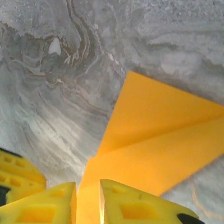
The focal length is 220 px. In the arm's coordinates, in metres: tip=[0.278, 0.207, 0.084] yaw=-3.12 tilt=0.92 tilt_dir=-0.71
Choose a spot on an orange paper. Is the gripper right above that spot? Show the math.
Orange paper: pixel (169, 131)
Where the gripper would land: (160, 170)
Offset right in the picture: about 0.007 m
Offset up in the picture: about 0.025 m
Picture right, in the arm's axes = (cos(yaw), sin(yaw)) = (cos(-3.12), sin(-3.12)) = (-1.000, -0.022)
Picture up, in the arm's axes = (-sin(yaw), cos(yaw)) = (0.022, -1.000)
Move = offset right * picture right + offset up * picture up = 0.007 * (-1.000, -0.022) + 0.025 * (0.022, -1.000) = (-0.006, -0.025) m
New position = tip + move = (0.278, 0.207) + (-0.006, -0.025) = (0.272, 0.182) m
Distance to move = sqrt((-0.006)^2 + (-0.025)^2) = 0.026 m
Lined up (within 0.02 m)? 0.026 >= 0.02, so no
